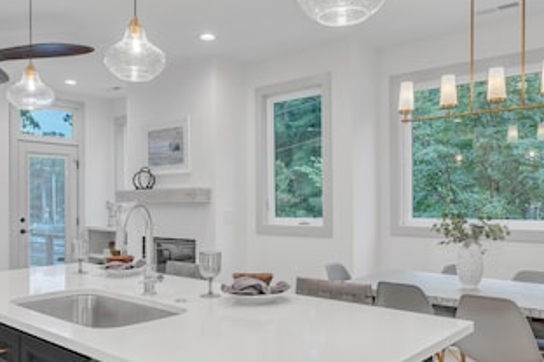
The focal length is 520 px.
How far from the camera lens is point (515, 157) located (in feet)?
14.3

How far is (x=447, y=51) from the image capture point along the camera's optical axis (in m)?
4.61

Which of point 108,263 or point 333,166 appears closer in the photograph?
point 108,263

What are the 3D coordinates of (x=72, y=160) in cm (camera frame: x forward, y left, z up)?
(666, 263, 26)

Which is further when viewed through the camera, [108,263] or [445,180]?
[445,180]

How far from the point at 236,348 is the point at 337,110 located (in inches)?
138

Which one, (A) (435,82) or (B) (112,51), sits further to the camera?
(A) (435,82)

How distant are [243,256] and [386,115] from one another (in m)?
1.97

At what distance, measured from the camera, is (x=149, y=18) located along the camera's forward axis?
3.99m

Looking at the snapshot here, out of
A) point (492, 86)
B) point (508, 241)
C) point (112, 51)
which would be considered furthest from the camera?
point (508, 241)

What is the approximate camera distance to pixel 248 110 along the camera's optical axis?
5.39 meters

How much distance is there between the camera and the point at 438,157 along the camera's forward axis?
15.5 feet

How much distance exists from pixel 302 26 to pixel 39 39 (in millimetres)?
2239

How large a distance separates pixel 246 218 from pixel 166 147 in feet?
3.73

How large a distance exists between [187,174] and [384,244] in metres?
2.04

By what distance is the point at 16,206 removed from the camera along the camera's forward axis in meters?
6.00

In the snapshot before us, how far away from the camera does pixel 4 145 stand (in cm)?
579

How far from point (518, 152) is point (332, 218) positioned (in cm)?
158

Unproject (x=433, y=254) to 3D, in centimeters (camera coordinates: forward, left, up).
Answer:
(460, -138, -65)

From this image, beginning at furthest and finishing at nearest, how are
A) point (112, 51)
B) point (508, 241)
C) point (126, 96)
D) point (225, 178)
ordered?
point (126, 96), point (225, 178), point (508, 241), point (112, 51)

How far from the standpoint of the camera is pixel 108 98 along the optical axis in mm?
6932

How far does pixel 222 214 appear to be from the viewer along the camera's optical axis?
5.08 meters

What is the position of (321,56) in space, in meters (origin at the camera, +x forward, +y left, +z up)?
(4.85, -0.43, 1.13)
